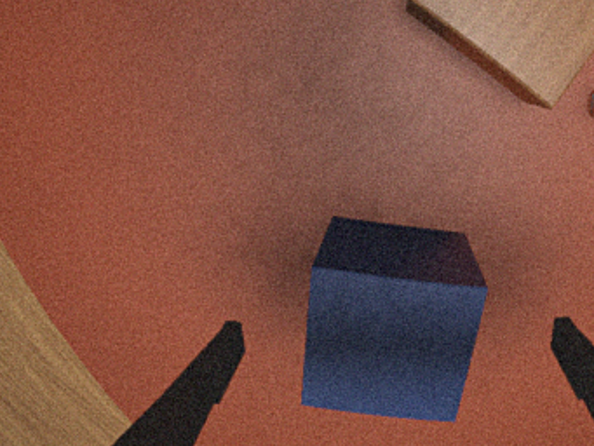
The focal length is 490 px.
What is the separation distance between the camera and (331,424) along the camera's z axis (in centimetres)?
23.1

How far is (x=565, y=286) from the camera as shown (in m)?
0.188

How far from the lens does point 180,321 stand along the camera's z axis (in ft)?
0.749

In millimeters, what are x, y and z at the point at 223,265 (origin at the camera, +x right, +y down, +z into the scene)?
(-32, 19, 214)

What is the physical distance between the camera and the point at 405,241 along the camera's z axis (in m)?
0.175

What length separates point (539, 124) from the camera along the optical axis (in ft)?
0.560

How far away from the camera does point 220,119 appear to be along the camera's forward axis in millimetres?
195

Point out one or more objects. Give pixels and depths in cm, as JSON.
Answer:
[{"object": "block", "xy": [391, 321], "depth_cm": 14.8}]

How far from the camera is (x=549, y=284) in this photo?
189mm

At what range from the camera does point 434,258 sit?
0.527 ft
